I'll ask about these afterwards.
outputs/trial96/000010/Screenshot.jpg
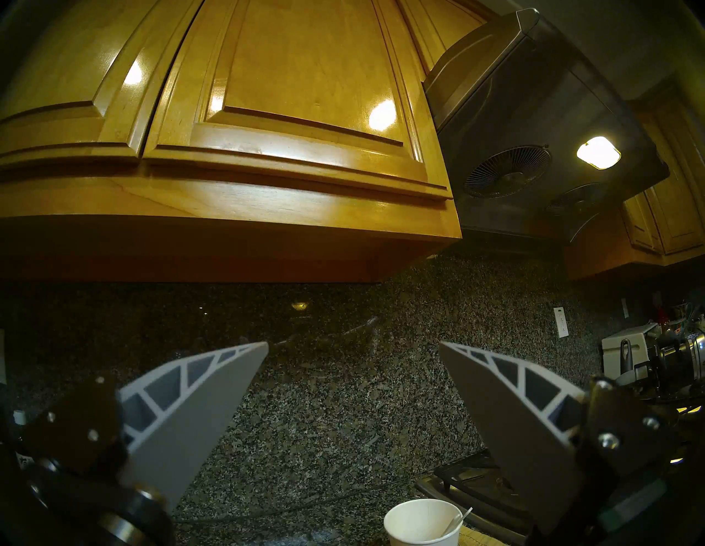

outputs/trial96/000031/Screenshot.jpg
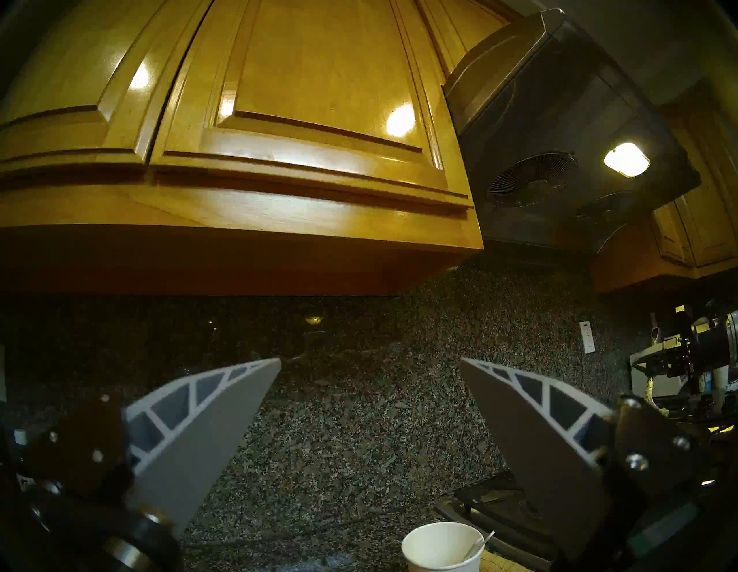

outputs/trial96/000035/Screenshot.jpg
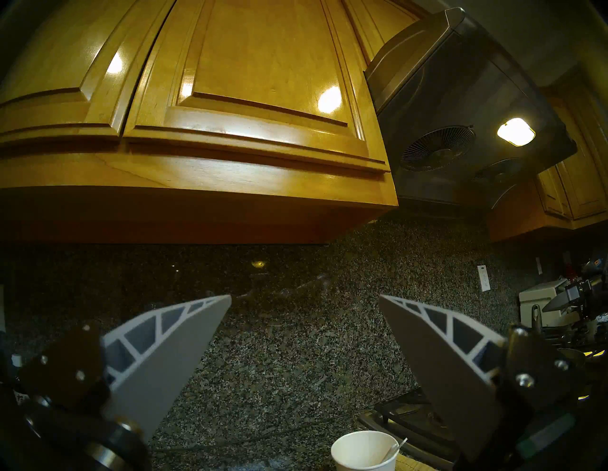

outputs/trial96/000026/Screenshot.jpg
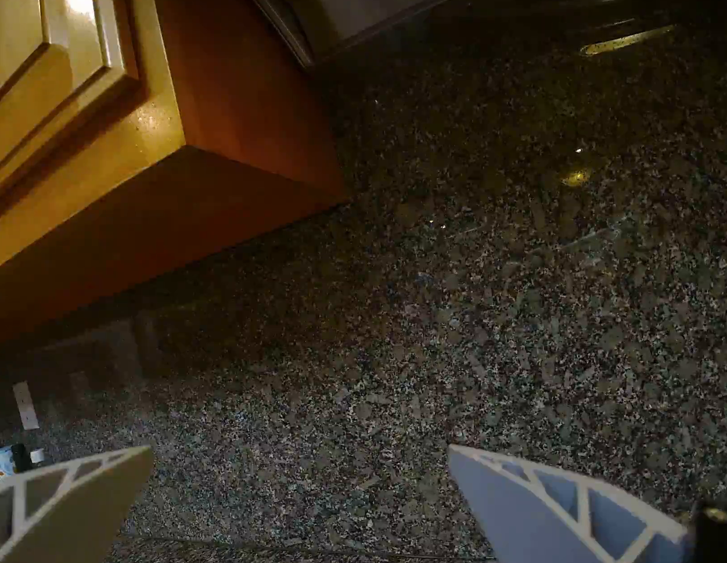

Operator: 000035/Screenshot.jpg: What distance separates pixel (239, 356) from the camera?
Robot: Around 0.494 m.
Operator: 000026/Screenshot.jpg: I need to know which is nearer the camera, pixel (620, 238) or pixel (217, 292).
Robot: Pixel (620, 238).
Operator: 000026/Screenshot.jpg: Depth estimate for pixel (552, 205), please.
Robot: Around 0.458 m.
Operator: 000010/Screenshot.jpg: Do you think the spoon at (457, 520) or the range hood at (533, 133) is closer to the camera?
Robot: The spoon.
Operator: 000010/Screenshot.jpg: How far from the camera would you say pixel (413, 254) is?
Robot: Around 0.488 m.
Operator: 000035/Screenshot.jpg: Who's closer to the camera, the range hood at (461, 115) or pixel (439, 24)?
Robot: Pixel (439, 24).
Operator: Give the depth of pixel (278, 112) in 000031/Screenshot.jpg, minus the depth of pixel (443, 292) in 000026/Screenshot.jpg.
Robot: -0.187 m.
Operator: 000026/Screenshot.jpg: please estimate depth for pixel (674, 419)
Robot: Around 0.418 m.
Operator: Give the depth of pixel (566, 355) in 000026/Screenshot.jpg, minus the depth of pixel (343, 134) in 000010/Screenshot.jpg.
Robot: 0.104 m.
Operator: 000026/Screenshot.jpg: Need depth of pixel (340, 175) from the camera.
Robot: Around 0.525 m.
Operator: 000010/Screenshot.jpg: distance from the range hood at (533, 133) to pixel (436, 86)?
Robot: Around 0.219 m.
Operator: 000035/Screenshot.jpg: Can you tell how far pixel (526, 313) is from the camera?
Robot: Around 0.930 m.
